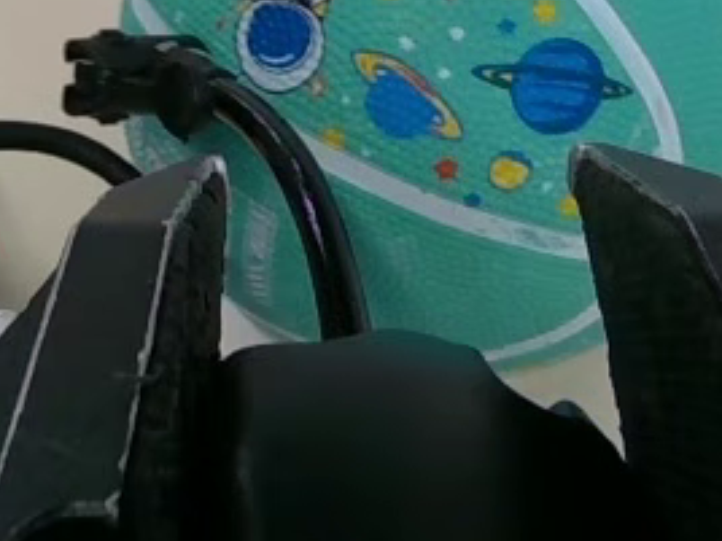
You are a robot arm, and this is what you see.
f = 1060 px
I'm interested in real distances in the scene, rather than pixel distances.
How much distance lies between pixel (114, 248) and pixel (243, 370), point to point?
1.4 centimetres
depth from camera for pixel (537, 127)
20.6 centimetres
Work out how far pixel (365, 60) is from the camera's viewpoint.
20.4 centimetres
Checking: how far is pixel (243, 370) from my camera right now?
8.2 centimetres
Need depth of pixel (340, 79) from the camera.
20.6 centimetres
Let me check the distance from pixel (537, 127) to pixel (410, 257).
3.7 centimetres
